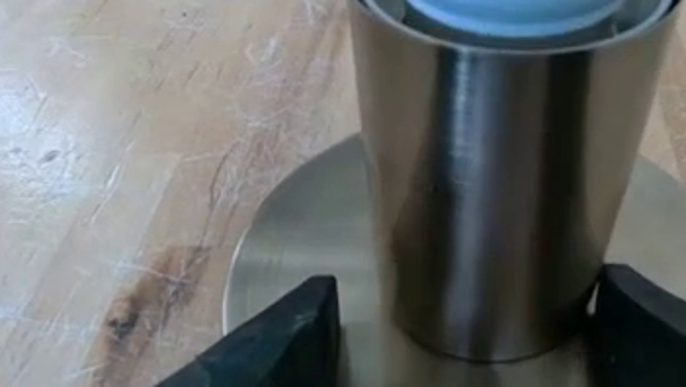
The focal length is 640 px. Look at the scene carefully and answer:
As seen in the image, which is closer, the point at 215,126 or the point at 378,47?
the point at 378,47

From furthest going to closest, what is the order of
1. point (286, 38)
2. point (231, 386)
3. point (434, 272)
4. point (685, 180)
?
point (286, 38) → point (685, 180) → point (434, 272) → point (231, 386)

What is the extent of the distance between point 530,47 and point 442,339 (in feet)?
0.165

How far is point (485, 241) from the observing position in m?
0.082

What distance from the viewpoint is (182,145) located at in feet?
0.553

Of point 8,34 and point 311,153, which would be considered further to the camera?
point 8,34

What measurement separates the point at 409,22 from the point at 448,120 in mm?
12

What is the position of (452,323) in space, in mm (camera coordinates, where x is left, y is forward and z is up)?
(-17, 95, -20)

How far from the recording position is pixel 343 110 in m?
0.174

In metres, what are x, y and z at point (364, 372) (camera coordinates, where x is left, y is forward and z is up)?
(-0.004, 0.102, -0.029)

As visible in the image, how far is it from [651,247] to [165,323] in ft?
0.316

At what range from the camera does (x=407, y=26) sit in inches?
2.80

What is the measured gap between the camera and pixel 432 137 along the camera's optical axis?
7.4 cm

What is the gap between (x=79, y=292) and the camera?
135 mm

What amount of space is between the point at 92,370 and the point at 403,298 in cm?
6.2

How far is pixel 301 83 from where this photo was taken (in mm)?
185

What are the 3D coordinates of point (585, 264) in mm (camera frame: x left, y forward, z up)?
(-36, 89, -10)

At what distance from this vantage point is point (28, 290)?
138 mm

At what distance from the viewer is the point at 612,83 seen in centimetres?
6.7

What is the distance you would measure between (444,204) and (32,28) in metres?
0.191

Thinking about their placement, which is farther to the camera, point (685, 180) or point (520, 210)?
point (685, 180)

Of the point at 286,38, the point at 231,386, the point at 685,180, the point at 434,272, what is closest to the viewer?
the point at 231,386

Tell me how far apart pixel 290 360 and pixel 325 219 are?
0.056m
